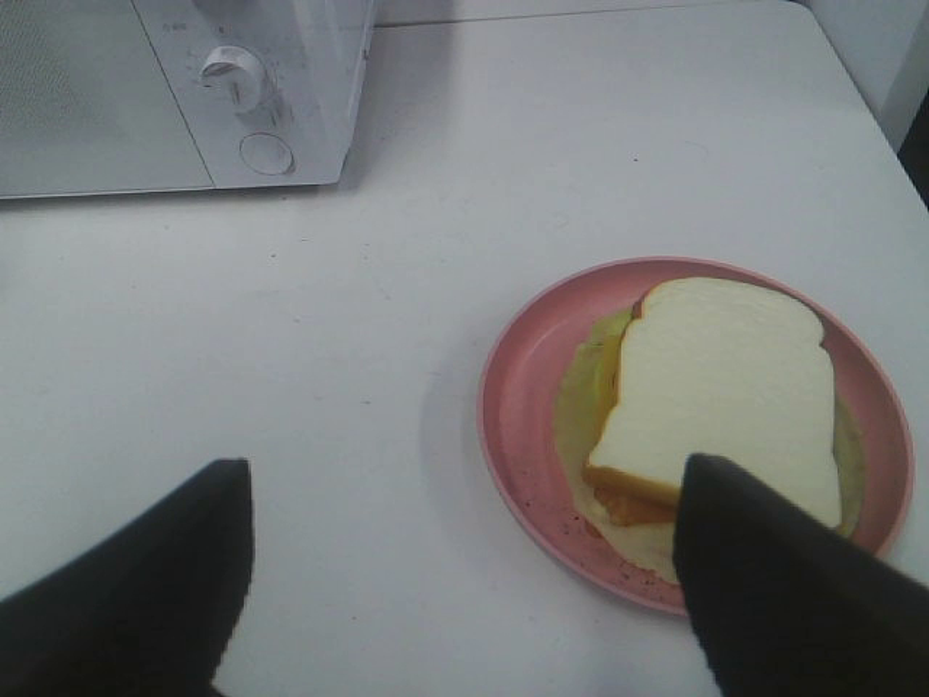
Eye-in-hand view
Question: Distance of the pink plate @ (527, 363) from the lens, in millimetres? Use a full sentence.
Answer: Looking through the camera, the pink plate @ (527, 363) is about 417 millimetres away.

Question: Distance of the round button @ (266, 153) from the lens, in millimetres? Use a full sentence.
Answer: Looking through the camera, the round button @ (266, 153) is about 503 millimetres away.

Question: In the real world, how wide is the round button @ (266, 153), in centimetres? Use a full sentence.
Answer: The width of the round button @ (266, 153) is 3.6 centimetres.

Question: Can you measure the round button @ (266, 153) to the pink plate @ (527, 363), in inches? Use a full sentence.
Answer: Between the round button @ (266, 153) and the pink plate @ (527, 363), the distance is 9.4 inches.

